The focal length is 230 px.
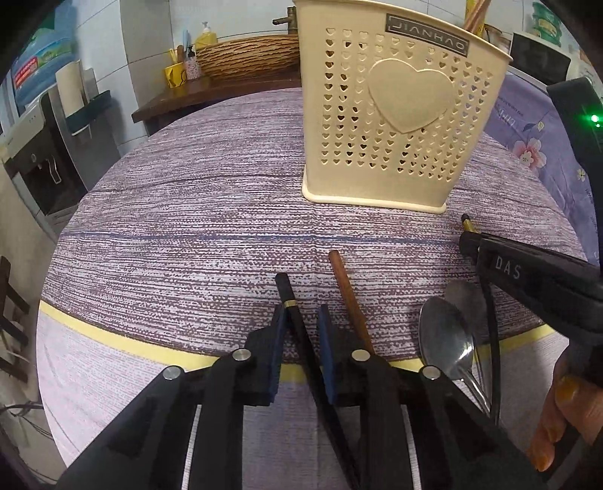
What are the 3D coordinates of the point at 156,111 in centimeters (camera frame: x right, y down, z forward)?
(-44.8, -43.8, 50.7)

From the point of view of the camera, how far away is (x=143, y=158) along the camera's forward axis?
24.9 cm

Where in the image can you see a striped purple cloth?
[188, 225]

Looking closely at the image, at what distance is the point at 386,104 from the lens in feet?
0.367

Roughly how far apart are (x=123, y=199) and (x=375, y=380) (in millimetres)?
282

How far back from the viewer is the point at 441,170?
148 millimetres

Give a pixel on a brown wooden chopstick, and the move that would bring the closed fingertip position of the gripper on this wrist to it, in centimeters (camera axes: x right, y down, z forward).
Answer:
[348,297], offset (2.7, -0.9, 0.1)

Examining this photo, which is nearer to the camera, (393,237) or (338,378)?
(338,378)

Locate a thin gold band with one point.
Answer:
(291, 302)

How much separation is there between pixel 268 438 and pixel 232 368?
60 millimetres

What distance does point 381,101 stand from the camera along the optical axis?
4.35 inches

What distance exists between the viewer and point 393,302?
0.133m

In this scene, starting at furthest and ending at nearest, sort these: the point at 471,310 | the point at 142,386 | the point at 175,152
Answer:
1. the point at 175,152
2. the point at 471,310
3. the point at 142,386

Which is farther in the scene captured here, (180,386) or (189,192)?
(189,192)

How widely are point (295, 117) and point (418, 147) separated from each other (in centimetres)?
22.5

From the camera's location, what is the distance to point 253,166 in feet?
0.713

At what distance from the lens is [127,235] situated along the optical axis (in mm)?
166

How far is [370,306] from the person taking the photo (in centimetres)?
13.2

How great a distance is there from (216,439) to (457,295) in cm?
16.0

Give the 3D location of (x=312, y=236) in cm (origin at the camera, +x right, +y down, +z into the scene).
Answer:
(0.8, -1.2, 16.3)
